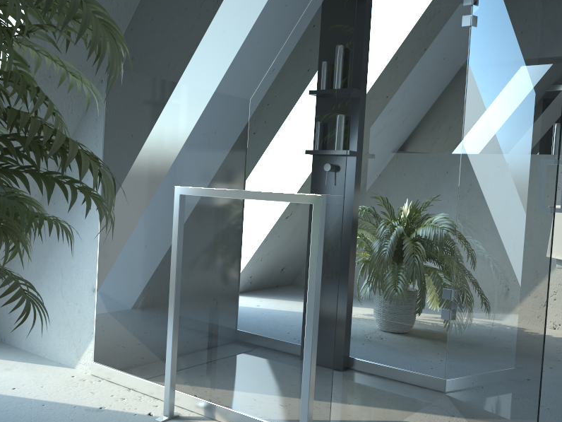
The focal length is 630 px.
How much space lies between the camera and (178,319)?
2.30m

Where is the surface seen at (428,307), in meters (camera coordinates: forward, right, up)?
(2.90, 0.68, -0.44)

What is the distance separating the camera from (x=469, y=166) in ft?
8.80

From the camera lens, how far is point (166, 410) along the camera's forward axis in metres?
2.29

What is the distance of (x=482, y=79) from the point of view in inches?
102

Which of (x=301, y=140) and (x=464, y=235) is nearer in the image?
(x=301, y=140)

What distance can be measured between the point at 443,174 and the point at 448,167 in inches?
1.6

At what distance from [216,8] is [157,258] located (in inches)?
39.2

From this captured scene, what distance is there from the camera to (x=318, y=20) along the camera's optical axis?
2.07 meters

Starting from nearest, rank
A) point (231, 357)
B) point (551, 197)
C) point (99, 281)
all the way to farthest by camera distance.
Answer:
point (551, 197) < point (231, 357) < point (99, 281)

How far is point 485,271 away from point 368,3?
56.6 inches

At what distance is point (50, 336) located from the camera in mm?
2933

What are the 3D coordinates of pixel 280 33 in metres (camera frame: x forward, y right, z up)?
(2.16, 0.00, 0.61)

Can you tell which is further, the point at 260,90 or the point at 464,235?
the point at 464,235

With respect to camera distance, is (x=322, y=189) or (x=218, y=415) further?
(x=218, y=415)

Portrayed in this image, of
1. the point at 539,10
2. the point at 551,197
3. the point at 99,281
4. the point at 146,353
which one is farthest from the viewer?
the point at 99,281

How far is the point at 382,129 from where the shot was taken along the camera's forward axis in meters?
3.04

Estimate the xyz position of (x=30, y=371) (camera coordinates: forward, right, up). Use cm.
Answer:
(273, -111, -71)

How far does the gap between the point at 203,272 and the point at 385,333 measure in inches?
43.1

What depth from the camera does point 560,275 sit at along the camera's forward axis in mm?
4477

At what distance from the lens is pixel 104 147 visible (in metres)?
2.71

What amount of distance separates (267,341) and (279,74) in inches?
36.5

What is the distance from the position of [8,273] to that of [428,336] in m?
2.05
